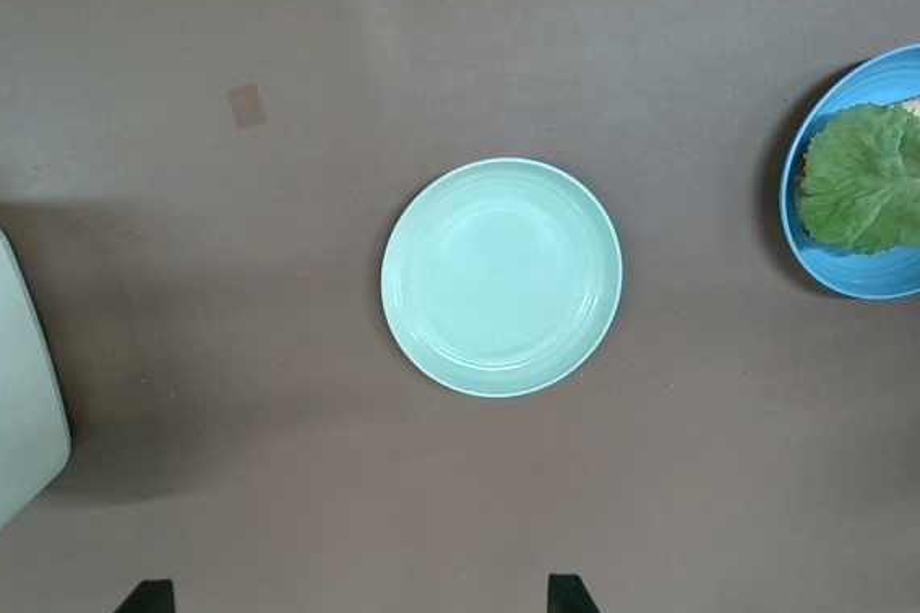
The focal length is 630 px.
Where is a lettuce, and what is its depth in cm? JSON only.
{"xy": [860, 182], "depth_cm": 48.6}
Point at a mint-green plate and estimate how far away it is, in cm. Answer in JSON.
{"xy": [503, 257], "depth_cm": 52.7}
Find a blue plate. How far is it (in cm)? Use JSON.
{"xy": [889, 78], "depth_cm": 49.2}
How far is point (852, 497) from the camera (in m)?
0.61
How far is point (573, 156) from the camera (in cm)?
51.1
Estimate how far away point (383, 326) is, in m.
0.55
